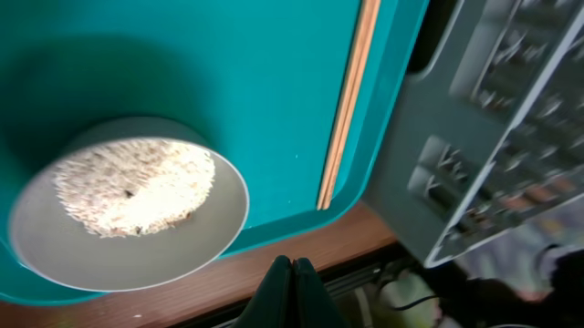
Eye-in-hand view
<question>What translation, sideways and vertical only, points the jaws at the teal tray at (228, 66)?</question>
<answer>The offset is 39 mm to the left and 46 mm up.</answer>
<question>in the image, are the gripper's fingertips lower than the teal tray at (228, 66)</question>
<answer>Yes.</answer>
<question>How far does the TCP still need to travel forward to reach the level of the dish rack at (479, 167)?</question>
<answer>Around 118 mm to go.</answer>
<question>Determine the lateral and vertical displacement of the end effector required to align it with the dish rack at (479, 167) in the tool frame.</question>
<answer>The alignment correction needed for the dish rack at (479, 167) in gripper coordinates is 134 mm to the right and 22 mm down.</answer>
